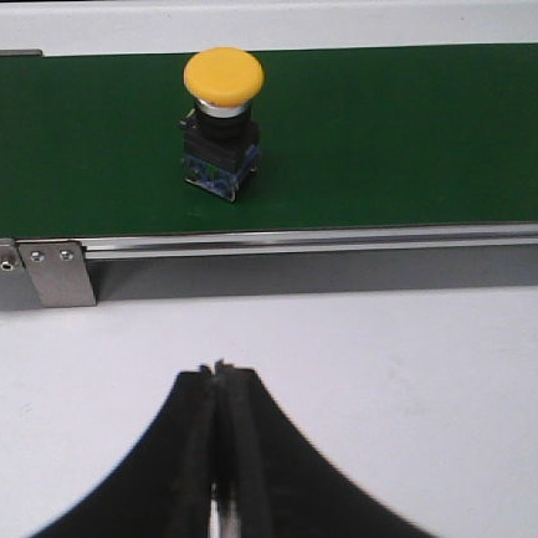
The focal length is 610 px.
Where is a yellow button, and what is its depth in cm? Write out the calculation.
Position in the image: (224, 77)
Edge pixels: (184, 77), (264, 77)
Apparent size = 264 - 184 = 80 px
Actual size ~ 3.8 cm
Distance from the camera = focal length * actual size / apparent size = 610 * 3.8 / 80 = 29.0 cm
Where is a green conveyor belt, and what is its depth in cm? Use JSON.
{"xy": [27, 148], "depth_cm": 36.4}
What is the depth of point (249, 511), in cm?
7.3
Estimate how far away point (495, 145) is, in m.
0.367
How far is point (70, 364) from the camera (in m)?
0.364
